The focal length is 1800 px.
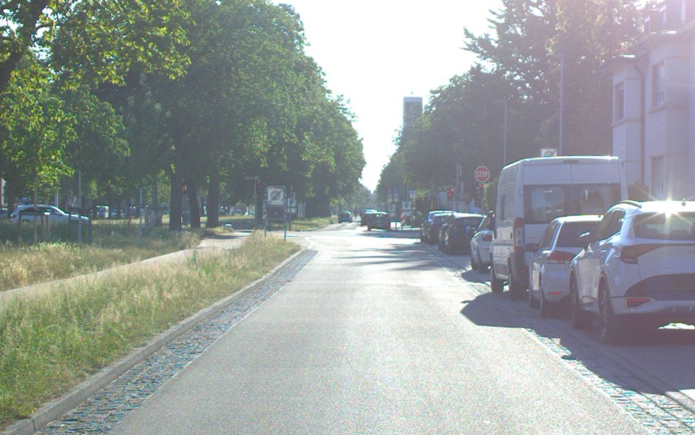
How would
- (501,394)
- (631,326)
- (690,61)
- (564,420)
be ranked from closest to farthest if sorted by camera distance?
(564,420), (501,394), (631,326), (690,61)

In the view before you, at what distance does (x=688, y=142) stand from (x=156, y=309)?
122 feet

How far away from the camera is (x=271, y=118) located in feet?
246

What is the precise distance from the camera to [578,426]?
508 inches

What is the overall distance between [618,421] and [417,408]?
1.56 metres

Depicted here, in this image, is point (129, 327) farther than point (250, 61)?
No

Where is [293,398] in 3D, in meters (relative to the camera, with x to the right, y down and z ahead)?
(-0.43, 1.45, 14.50)

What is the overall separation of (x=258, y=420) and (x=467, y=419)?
1528mm

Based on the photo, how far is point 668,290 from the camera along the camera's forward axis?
19856 millimetres

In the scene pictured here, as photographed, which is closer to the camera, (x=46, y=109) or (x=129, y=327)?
(x=129, y=327)

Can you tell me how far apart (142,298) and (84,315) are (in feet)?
11.0

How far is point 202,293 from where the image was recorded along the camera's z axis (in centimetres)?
2687

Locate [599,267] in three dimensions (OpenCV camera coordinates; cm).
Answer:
(310, 61, 2209)

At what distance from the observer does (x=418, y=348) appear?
63.6 feet

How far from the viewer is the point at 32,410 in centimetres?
1277

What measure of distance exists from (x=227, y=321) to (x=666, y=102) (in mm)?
37876

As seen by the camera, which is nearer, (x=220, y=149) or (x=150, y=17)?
(x=150, y=17)

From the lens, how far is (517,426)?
12828mm

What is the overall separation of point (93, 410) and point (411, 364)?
4200 mm

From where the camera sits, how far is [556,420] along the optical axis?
13.3 meters

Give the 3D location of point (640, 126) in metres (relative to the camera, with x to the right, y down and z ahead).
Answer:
(10.85, -3.35, 66.40)

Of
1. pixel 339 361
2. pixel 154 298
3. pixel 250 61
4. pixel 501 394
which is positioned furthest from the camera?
pixel 250 61

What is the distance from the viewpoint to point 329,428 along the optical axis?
1265 centimetres
